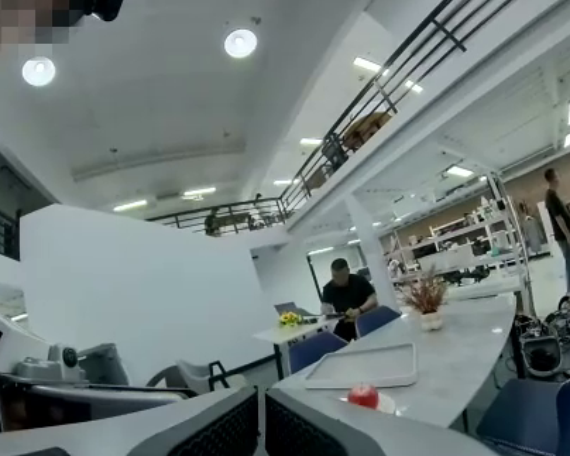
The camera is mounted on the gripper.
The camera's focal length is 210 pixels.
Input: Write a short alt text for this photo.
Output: A tilted, wide view of a bright workshop with a red apple and a tray on a pale table.
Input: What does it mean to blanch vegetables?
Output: Boil them briefly, then cool them in ice water.
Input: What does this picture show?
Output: It shows a large indoor workspace with a curved light table in front, a man in a dark shirt sitting at a desk behind it, shelves to the right and a railed upper level above.
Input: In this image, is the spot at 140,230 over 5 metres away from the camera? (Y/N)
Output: N.
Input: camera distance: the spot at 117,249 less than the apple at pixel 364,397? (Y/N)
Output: N.
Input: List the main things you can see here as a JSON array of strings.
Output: ["red apple", "tray", "curved table", "potted plant", "yellow flowers", "laptop", "seated man", "standing person", "blue chairs", "shelves", "railing", "ceiling lights"]
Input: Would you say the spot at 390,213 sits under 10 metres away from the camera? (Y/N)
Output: Y.
